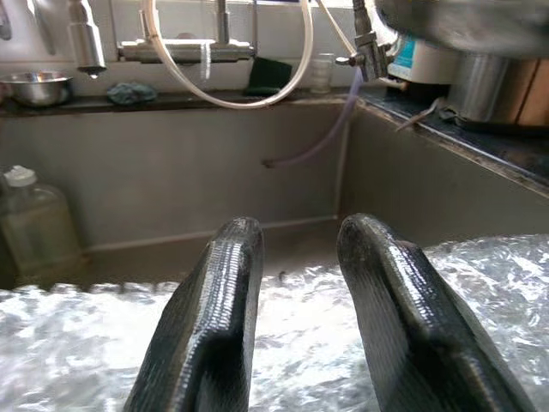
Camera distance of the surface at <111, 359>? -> 4.0 inches
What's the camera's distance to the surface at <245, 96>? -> 20.6 inches
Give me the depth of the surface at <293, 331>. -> 4.4 inches
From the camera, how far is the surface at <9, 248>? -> 17.4 inches
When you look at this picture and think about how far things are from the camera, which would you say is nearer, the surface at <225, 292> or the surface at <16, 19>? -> The surface at <225, 292>
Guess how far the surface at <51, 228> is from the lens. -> 18.2 inches
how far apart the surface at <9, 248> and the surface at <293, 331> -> 19.1 inches
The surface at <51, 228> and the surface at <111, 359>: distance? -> 17.5 inches
